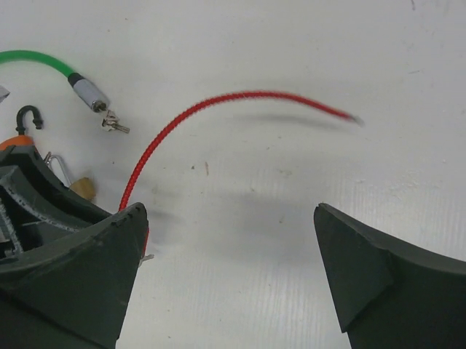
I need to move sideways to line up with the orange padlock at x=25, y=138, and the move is 26.6 cm to the left.
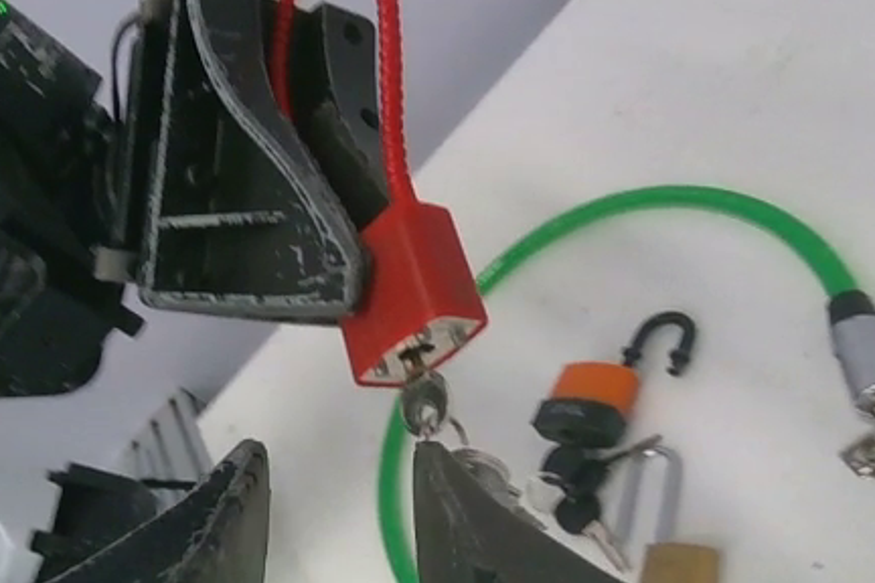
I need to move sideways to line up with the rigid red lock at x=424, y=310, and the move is 1.7 cm to the right.
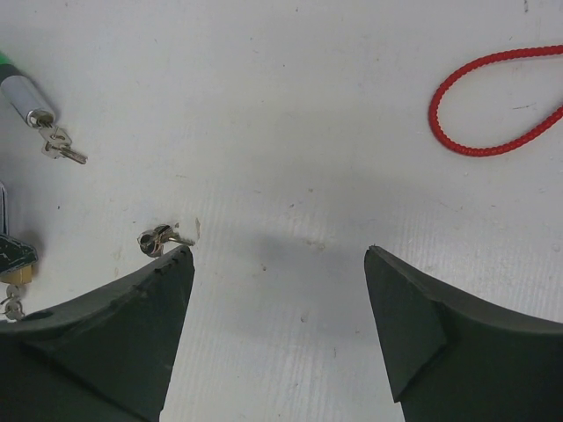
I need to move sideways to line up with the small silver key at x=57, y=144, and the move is 17.5 cm to the left.
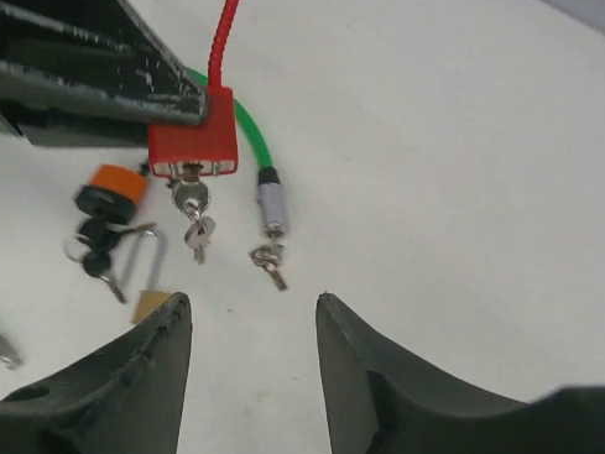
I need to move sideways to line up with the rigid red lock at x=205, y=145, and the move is 1.8 cm to the left.
